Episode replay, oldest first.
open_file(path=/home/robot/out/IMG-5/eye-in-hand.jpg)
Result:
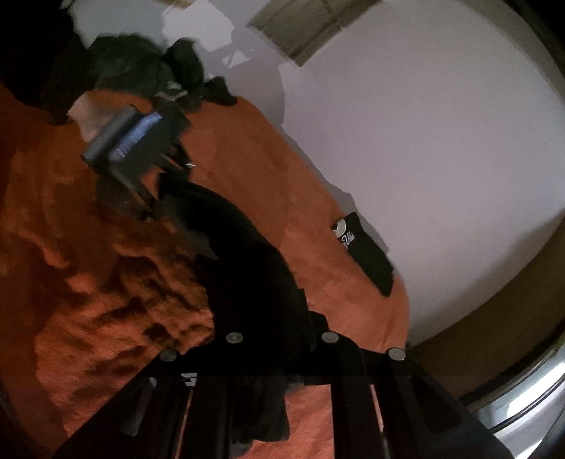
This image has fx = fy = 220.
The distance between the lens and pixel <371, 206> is 110 cm.
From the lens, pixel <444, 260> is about 101 cm away.
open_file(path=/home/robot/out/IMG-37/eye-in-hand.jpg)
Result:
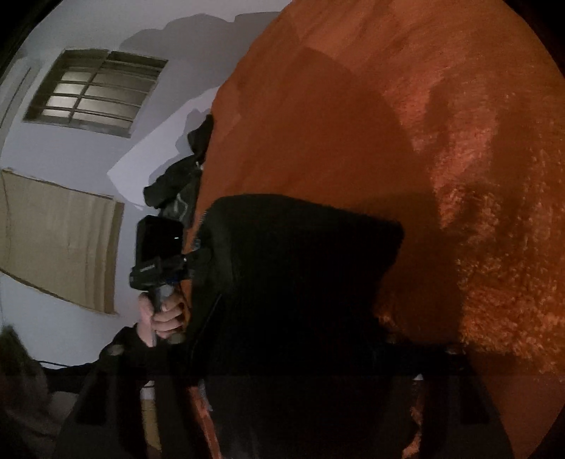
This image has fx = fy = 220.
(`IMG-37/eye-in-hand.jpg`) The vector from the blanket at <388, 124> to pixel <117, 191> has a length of 122 cm.
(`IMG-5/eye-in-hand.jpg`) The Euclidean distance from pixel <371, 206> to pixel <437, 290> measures 67 cm.
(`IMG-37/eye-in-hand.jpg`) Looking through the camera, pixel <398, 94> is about 11 cm away.
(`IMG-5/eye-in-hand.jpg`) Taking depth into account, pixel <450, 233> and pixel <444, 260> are 16 cm apart.
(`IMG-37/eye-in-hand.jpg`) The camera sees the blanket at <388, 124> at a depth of 12 cm.
